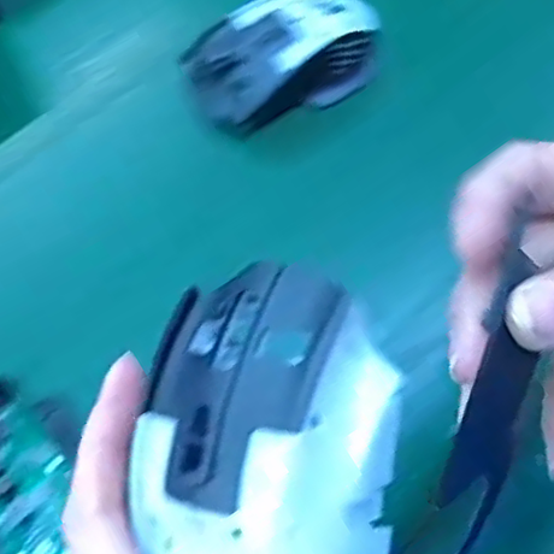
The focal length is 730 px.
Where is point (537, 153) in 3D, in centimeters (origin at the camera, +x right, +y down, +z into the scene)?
(6.9, -3.2, 18.4)

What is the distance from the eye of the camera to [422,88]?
0.607 m

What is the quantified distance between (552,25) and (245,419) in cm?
46.6

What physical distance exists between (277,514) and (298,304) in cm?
5.2

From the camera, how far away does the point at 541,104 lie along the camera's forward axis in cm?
56.1

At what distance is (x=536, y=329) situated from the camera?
15.8 cm

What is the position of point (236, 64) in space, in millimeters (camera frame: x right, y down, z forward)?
(-20, -115, 392)

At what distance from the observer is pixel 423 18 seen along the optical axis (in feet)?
1.932

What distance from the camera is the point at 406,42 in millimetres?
602

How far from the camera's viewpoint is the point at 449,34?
58.5 centimetres

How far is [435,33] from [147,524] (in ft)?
1.646

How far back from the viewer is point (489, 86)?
58.2cm

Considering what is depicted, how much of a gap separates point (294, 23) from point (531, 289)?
27.8 centimetres

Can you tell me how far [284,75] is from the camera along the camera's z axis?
1.277ft

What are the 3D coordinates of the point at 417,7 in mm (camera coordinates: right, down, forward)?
(117, -224, 587)

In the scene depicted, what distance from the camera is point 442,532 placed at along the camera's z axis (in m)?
0.333

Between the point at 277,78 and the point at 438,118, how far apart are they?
26.0 centimetres
